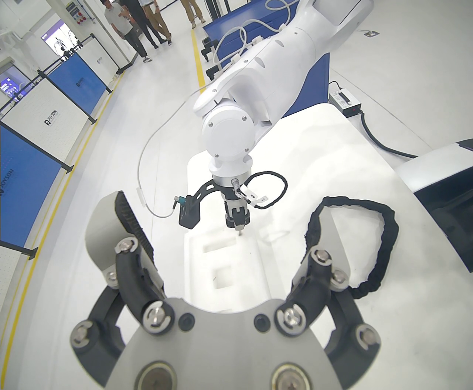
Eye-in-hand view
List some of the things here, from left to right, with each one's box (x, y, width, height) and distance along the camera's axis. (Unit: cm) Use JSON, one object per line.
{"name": "white partition panel", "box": [2, 79, 86, 82], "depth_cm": 255.2}
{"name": "blue partition panel", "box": [48, 54, 58, 61], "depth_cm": 326.2}
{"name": "white partition panel", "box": [78, 39, 40, 46], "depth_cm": 381.6}
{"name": "blue partition panel", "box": [203, 0, 127, 117], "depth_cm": 113.4}
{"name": "white power adapter box", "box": [329, 89, 32, 29], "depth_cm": 132.0}

